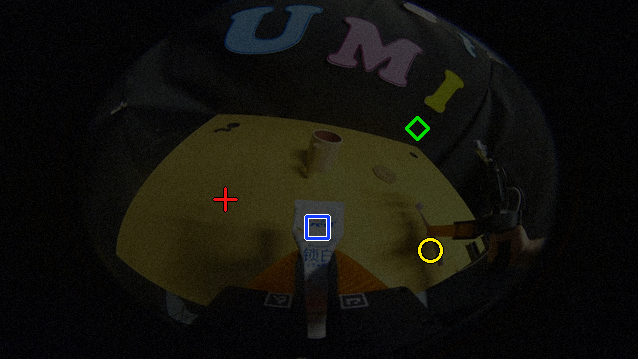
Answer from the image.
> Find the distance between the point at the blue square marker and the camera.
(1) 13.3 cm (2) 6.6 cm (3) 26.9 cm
(1) 13.3 cm
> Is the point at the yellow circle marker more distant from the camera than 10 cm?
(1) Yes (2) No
(1) Yes
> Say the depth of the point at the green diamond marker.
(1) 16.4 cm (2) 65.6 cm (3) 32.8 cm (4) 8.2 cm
(2) 65.6 cm
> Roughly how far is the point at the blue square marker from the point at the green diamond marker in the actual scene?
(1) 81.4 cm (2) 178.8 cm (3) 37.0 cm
(1) 81.4 cm
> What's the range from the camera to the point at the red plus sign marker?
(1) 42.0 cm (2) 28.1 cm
(2) 28.1 cm
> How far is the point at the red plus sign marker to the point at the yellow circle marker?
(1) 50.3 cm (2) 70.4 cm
(1) 50.3 cm
